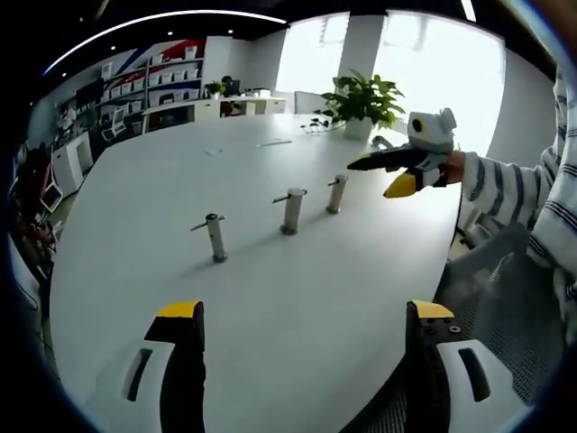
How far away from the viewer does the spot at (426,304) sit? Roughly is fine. 3 inches
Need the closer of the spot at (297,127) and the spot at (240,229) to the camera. the spot at (240,229)
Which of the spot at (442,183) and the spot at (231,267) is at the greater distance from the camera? the spot at (442,183)
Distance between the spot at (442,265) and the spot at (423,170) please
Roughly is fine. 7 inches
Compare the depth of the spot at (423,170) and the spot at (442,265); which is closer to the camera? the spot at (423,170)
